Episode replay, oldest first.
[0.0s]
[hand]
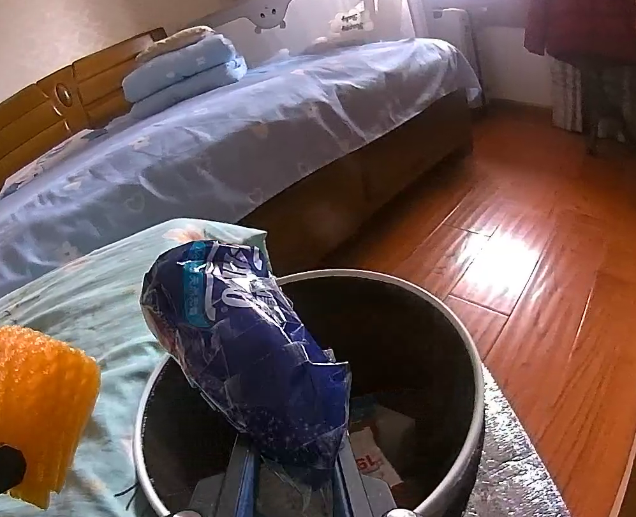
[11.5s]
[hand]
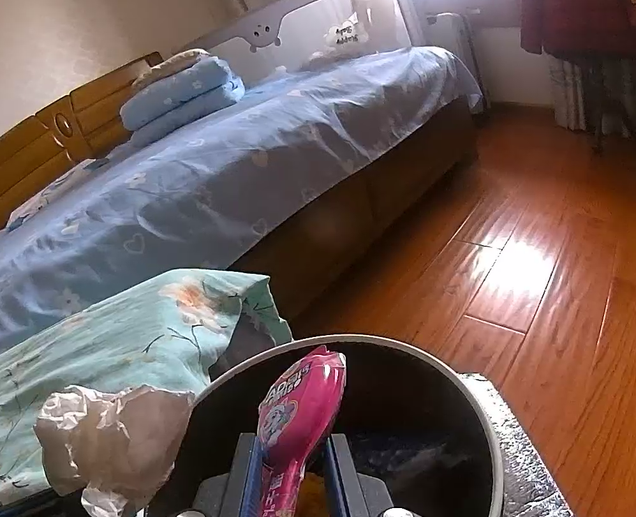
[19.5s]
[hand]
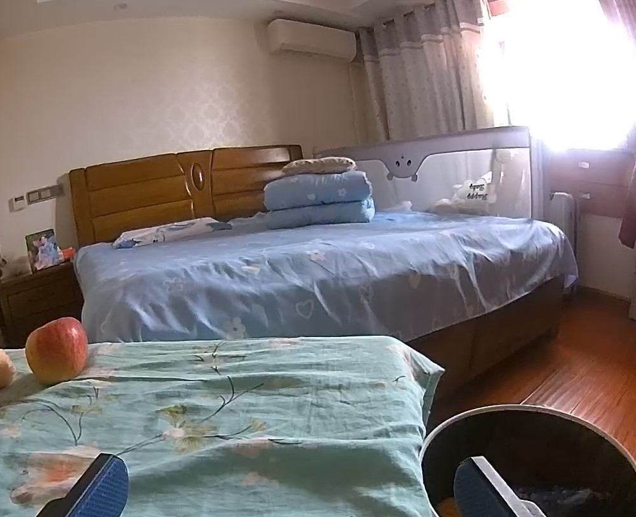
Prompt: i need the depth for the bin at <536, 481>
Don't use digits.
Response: Thirty centimetres.

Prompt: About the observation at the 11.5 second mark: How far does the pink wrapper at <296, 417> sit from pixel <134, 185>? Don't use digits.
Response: Sixty-seven centimetres.

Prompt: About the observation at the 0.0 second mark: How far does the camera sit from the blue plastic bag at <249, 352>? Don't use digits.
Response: Twelve centimetres.

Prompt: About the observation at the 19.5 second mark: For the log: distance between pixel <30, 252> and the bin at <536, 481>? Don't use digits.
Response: Two hundred forty-eight centimetres.

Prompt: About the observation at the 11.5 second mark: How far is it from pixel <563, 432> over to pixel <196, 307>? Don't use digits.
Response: Sixty-three centimetres.

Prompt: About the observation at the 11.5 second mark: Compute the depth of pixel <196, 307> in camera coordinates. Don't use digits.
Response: Thirty-six centimetres.

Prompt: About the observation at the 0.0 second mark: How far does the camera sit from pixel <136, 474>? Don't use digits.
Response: Seventeen centimetres.

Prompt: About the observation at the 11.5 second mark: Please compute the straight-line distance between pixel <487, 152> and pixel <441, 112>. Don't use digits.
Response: Forty-seven centimetres.

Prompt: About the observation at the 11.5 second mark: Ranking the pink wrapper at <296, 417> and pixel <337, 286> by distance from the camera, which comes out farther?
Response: Pixel <337, 286>.

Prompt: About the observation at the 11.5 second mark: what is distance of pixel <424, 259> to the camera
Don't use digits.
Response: One hundred nine centimetres.

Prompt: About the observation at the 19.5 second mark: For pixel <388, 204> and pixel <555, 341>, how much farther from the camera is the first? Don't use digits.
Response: Ninety-four centimetres.

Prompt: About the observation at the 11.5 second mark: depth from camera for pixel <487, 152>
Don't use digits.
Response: One hundred sixty-two centimetres.

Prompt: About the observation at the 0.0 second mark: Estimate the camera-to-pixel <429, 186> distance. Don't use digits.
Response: One hundred thirty-nine centimetres.

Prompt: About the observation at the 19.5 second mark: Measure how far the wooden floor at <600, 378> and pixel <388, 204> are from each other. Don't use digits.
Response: One hundred sixty-three centimetres.

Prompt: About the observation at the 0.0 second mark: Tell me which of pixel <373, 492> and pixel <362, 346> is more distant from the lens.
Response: Pixel <362, 346>.

